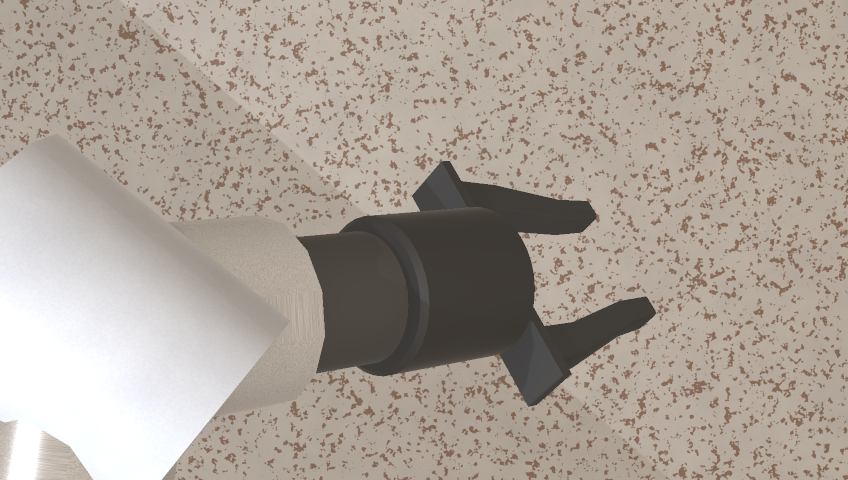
Could you check if the spot at pixel <12, 147> is closer to the camera than 2.8m? Return a boolean.
=> True
between the spot at pixel <307, 215> and the spot at pixel <25, 232> which is further from camera
=> The spot at pixel <307, 215>.
Is it the case that the spot at pixel <15, 425> lies farther from the camera than the spot at pixel <356, 371>? Return a boolean.
=> False
Find the depth of the spot at pixel <215, 385>. In meters, please. No need to be exact.
=> 0.4m.
Give me the range from the camera to the spot at pixel <643, 56>. In meters, please. No need to be exact.
=> 1.5m.
what's the real distance the spot at pixel <307, 215> to the spot at pixel <15, 425>
In meters, please. No need to be exact.
=> 1.1m.
